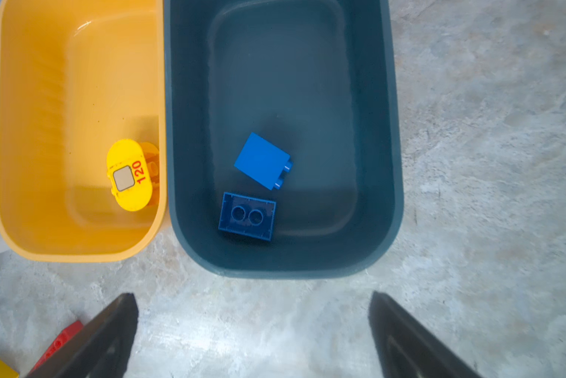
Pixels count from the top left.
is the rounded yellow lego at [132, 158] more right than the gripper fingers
No.
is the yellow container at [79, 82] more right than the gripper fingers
No.
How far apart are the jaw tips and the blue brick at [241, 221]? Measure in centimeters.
Distance is 12.8 cm.
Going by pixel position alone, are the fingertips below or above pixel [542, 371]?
The fingertips appear above pixel [542, 371] in the shot.
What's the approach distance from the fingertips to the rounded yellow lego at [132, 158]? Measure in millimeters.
About 147 mm along the axis.
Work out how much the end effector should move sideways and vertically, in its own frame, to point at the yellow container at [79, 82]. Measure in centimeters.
Move the gripper 19.1 cm to the left and 3.8 cm up.
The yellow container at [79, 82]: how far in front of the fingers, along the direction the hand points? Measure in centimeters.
Close to 23.0 cm.
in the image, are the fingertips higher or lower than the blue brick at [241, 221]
In the image, the fingertips appear lower than the blue brick at [241, 221].
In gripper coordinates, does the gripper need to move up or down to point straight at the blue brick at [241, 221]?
In the gripper's own frame, the vertical direction toward the blue brick at [241, 221] is down.
